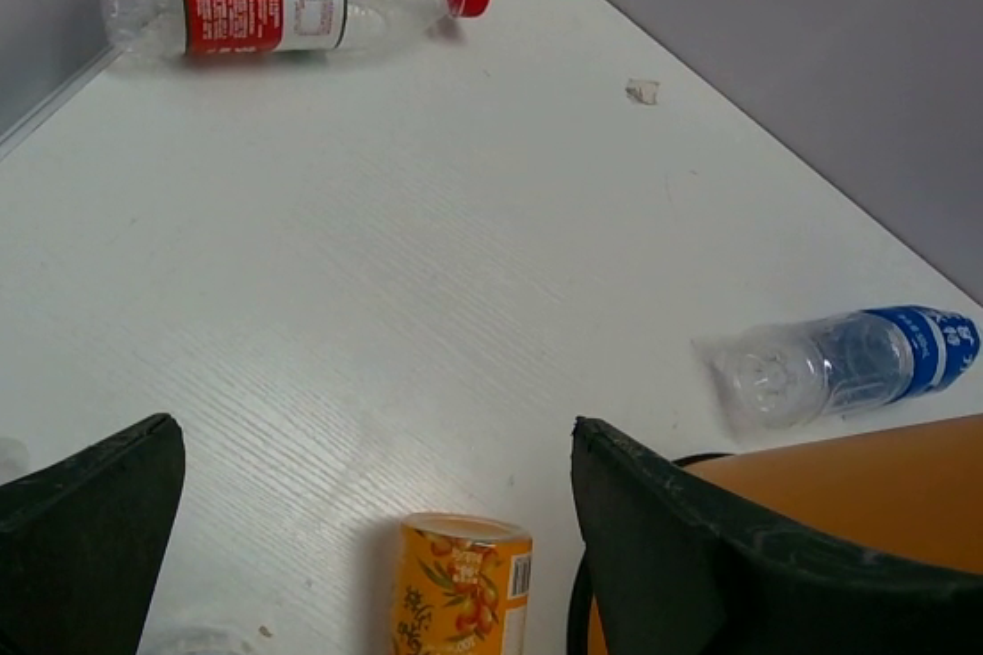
Which side of the image should the blue tag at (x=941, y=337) move toward to become horizontally centred?
1. left 2. right
=> 1
The gripper won't move. Which way, right or left in this image, does the orange bottle have to travel to get in line with it?
1. right 2. left
=> 2
Does the orange bottle need to move down or up in the image so that it reaches the blue tag?
1. up 2. down
=> 1
What depth direction, closer to the camera or farther from it, takes the orange bottle to the blue tag?
1. closer 2. farther
=> 2
